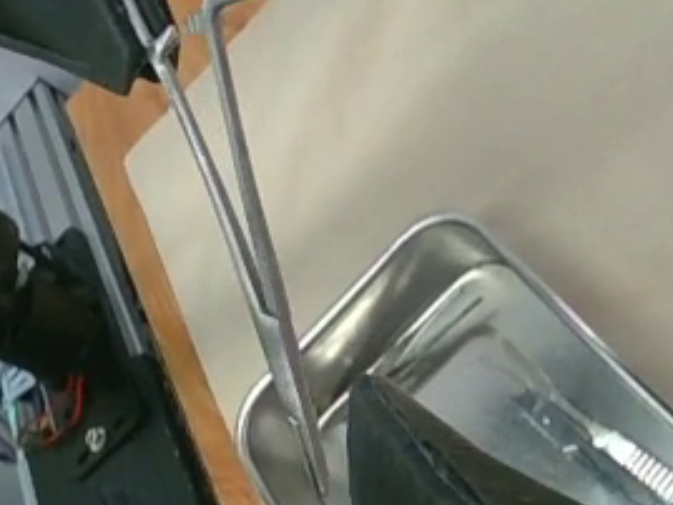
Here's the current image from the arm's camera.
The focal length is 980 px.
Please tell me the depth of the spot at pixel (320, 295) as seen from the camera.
21.4 in
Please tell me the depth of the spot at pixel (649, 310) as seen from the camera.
16.9 in
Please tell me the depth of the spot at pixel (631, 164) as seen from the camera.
18.2 in
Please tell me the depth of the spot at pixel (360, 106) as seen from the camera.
23.0 in
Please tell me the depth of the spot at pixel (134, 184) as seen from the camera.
27.5 in
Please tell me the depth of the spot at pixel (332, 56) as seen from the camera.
24.4 in
